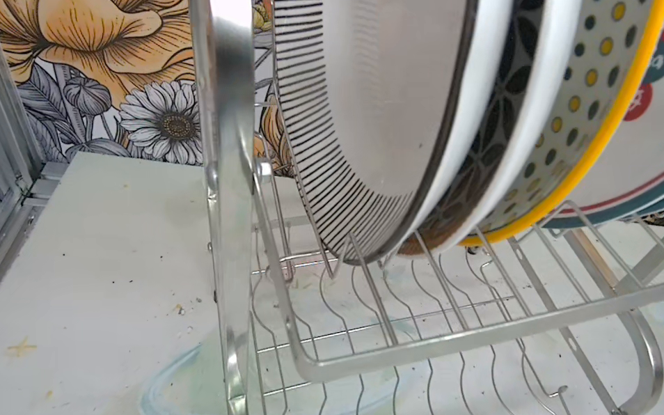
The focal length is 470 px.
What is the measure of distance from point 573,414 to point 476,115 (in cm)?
46.5

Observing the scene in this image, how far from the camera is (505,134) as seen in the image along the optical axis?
0.404 feet

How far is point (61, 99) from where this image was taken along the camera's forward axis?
0.552 m

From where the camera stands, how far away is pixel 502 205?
0.535 ft

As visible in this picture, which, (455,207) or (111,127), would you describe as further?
(111,127)

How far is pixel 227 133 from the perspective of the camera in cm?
14.6

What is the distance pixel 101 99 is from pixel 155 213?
0.449ft

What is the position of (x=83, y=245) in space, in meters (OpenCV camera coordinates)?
(-0.269, 0.037, 0.521)

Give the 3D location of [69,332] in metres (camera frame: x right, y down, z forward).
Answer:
(-0.248, 0.110, 0.458)

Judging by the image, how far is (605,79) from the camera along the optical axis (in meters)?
0.128

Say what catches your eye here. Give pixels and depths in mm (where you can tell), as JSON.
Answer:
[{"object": "dish rack", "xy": [225, 78], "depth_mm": 136}, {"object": "plates", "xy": [381, 5]}]

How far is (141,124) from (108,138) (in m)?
0.051

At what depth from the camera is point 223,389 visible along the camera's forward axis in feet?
1.455

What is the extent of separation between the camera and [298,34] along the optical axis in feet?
0.879

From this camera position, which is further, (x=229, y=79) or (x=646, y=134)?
(x=646, y=134)

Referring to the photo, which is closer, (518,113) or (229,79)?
(518,113)

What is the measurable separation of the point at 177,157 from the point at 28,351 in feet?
0.858

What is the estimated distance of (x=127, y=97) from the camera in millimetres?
549
